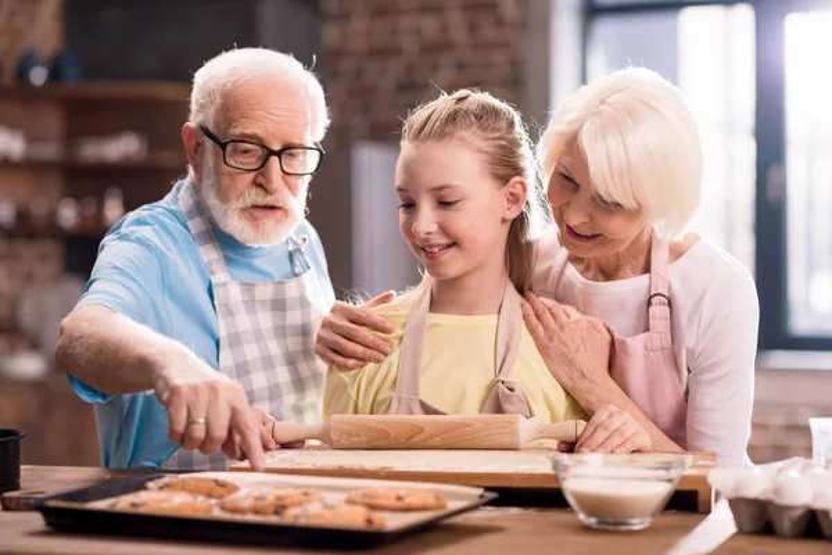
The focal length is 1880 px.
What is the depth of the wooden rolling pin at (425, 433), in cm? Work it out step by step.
Edge pixels: (267, 431), (582, 431)
Real span ≈ 37.7 cm
Span in the image = 582 - 267 = 315 px
Depth = focal length × real span / span in the image = 1880 × 37.7 / 315 = 225.0 cm
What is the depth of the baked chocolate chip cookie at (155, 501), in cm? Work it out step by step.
Edge pixels: (111, 503), (213, 509)
Real span ≈ 10.7 cm
Span in the image = √((213 - 111)² + (509 - 503)²) = 102 px
Depth = focal length × real span / span in the image = 1880 × 10.7 / 102 = 197.2 cm
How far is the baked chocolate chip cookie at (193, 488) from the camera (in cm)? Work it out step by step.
Edge pixels: (157, 480), (235, 493)
Real span ≈ 8.5 cm
Span in the image = √((235 - 157)² + (493 - 480)²) = 79 px
Depth = focal length × real span / span in the image = 1880 × 8.5 / 79 = 202.3 cm
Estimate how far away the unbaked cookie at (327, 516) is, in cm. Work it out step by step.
Edge pixels: (283, 515), (385, 521)
Real span ≈ 10.3 cm
Span in the image = √((385 - 283)² + (521 - 515)²) = 102 px
Depth = focal length × real span / span in the image = 1880 × 10.3 / 102 = 189.8 cm
